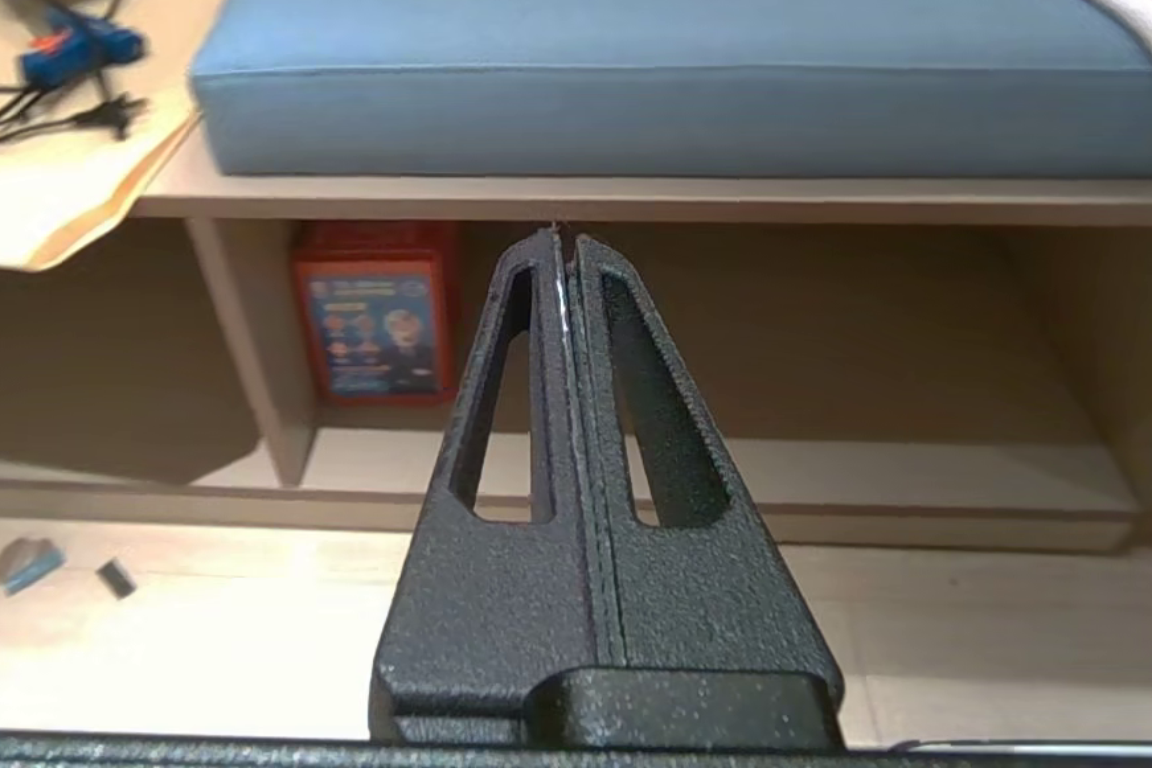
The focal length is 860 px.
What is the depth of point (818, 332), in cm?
93.5
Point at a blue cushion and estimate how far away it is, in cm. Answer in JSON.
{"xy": [705, 23], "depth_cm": 53.5}
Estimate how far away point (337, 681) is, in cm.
75.7
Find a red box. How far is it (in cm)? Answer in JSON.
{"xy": [370, 267], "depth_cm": 76.6}
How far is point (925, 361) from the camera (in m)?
0.90
